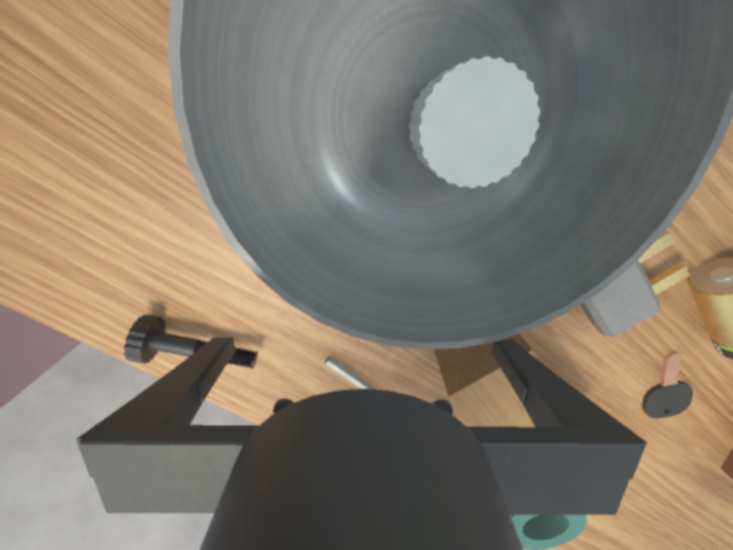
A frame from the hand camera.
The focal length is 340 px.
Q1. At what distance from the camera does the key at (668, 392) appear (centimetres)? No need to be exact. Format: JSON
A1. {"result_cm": 21}

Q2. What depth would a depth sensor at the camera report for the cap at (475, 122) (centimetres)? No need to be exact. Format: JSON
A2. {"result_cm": 12}

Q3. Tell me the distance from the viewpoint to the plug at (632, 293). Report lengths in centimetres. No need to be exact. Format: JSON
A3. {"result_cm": 16}

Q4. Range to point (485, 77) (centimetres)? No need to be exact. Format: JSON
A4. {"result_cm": 11}

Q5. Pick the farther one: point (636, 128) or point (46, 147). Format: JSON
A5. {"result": "point (46, 147)"}

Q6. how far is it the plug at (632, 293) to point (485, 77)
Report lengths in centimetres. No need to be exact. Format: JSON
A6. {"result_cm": 12}

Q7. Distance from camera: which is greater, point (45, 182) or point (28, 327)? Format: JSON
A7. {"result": "point (28, 327)"}

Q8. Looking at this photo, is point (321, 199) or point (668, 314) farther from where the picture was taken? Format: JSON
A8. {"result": "point (668, 314)"}

